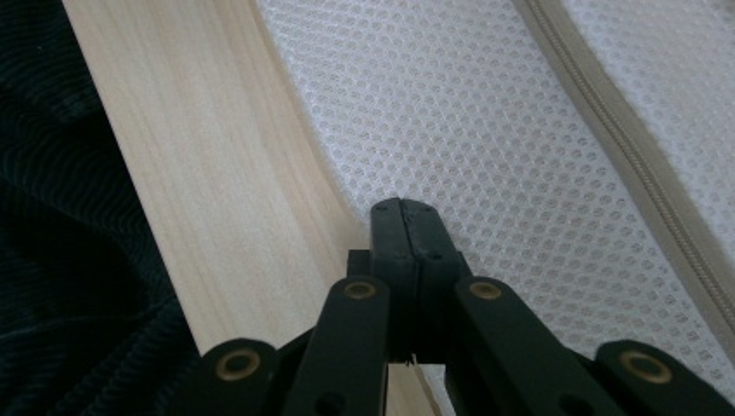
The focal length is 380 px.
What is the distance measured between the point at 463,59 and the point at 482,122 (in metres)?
0.022

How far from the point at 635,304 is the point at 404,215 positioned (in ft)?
0.199

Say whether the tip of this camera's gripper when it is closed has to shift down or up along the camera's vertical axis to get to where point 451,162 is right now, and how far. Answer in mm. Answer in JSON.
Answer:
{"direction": "up", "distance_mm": 21}

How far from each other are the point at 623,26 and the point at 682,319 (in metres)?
0.083

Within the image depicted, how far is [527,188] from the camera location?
0.355 ft

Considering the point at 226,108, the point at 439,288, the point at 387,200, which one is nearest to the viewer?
the point at 439,288

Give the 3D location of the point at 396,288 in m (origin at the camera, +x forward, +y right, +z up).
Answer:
(0.075, 0.006, -0.016)

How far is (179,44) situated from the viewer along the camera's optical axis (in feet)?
0.411

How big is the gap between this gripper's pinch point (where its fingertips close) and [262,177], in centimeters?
4.5

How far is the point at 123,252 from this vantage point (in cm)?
14.7

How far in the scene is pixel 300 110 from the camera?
119 mm

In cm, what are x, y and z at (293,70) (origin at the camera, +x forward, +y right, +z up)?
(12.1, -2.3, 4.5)

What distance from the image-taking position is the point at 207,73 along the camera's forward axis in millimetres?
123

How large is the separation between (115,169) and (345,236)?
0.094 m

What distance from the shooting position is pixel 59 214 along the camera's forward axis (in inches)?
5.56

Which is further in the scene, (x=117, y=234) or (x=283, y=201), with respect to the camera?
(x=117, y=234)

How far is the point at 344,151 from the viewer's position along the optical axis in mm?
113

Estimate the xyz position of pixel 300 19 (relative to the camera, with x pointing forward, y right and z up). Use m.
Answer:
(0.122, -0.021, 0.062)

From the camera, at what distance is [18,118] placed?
14.4cm

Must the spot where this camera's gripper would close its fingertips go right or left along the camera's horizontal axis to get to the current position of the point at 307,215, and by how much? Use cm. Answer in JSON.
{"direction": "left", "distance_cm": 2.7}

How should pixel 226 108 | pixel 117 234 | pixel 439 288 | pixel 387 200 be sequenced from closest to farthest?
pixel 439 288 < pixel 387 200 < pixel 226 108 < pixel 117 234

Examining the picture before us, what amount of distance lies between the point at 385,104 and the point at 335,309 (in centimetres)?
6.4

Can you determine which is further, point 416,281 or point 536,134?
point 536,134

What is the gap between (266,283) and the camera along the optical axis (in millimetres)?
114

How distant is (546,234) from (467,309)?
0.190 ft

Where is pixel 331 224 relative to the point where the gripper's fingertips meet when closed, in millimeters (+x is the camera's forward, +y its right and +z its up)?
(1, -19, 4)

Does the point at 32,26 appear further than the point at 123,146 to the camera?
Yes
